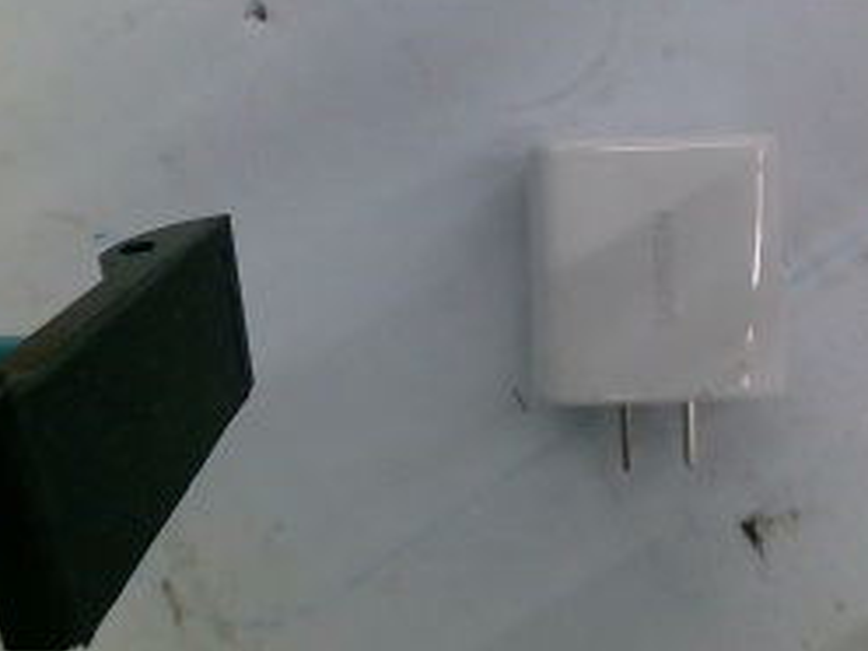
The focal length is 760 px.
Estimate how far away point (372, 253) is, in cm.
16.3
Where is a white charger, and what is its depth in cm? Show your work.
Location: (656, 250)
Endpoints: (653, 142), (659, 400)
Apparent size = sqrt((659 - 653)**2 + (400 - 142)**2) = 258 px
True size ~ 4.7 cm
Distance = focal length * true size / apparent size = 760 * 4.7 / 258 = 13.8 cm
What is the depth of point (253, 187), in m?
0.163
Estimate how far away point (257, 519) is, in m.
0.162
